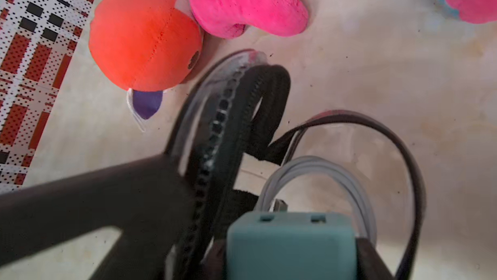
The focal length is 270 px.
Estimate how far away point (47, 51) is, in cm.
53.9
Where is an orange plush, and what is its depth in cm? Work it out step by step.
Pixel: (145, 39)
Edges: (91, 23), (192, 15)
Size in the image = √((192 − 91)² + (23 − 15)²) = 101 px
Real size ≈ 9.3 cm
Depth = focal length × real size / size in the image = 270 × 9.3 / 101 = 24.9 cm
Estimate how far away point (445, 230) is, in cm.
15.9
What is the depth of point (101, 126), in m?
0.39
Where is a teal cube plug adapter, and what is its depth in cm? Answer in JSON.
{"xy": [289, 273], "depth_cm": 7.4}
